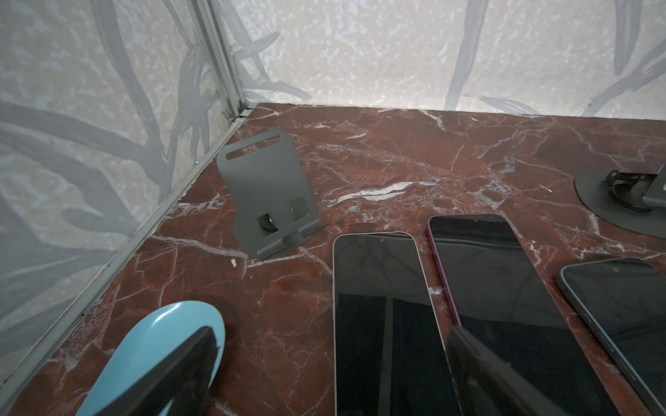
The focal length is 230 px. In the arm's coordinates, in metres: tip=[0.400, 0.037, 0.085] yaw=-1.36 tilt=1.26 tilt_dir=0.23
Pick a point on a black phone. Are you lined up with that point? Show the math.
Black phone: at (392, 367)
Spot straight below the gripper: (336, 382)
Gap right in the image ≈ 0.035 m
Gap up in the image ≈ 0.007 m
Image right, in the arm's axes = (cos(yaw), sin(yaw)) = (cos(-1.36), sin(-1.36)) = (0.209, -0.978)
Image up, in the arm's axes = (-sin(yaw), cos(yaw)) = (0.978, 0.209)
Move = gap right × image right + gap up × image up = 0.035 × (0.209, -0.978) + 0.007 × (0.978, 0.209) = (0.014, -0.033) m
Goal = tip + move = (0.400, 0.037) + (0.014, -0.033) = (0.414, 0.004) m
Length of the move = √(0.014² + (-0.033)²) = 0.036 m
Lined up (within 0.02 m)? 0.036 ≥ 0.02, so no
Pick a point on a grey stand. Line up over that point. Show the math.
Grey stand: at (276, 221)
Spot straight below the gripper: (336, 382)
Gap right in the image ≈ -0.045 m
Gap up in the image ≈ 0.096 m
Image right, in the arm's axes = (cos(yaw), sin(yaw)) = (cos(-1.36), sin(-1.36)) = (0.209, -0.978)
Image up, in the arm's axes = (-sin(yaw), cos(yaw)) = (0.978, 0.209)
Move = gap right × image right + gap up × image up = -0.045 × (0.209, -0.978) + 0.096 × (0.978, 0.209) = (0.084, 0.064) m
Goal = tip + move = (0.400, 0.037) + (0.084, 0.064) = (0.484, 0.101) m
Length of the move = √(0.084² + 0.064²) = 0.106 m
Lined up before the move (within 0.02 m)? 0.106 ≥ 0.02, so no
